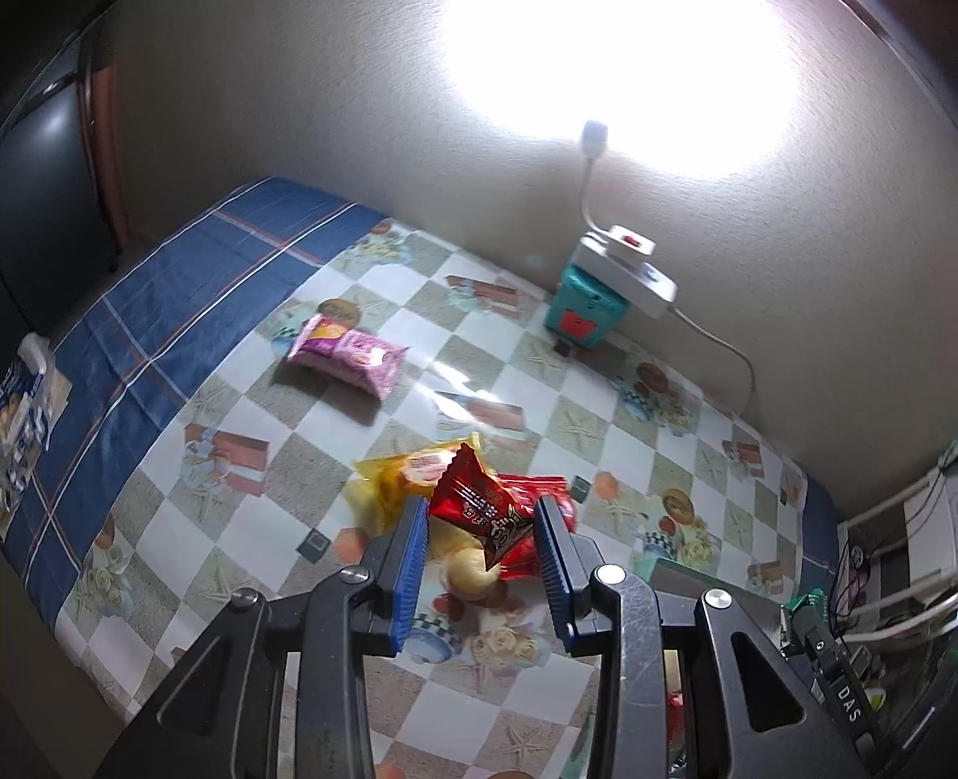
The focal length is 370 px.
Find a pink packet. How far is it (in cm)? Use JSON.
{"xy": [357, 358], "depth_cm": 30.2}
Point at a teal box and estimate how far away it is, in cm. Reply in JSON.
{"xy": [587, 309], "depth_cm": 37.7}
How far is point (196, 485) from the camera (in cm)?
24.0
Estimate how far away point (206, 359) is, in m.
0.294
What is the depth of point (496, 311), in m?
0.425
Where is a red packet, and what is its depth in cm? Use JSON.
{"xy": [470, 498], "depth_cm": 12.0}
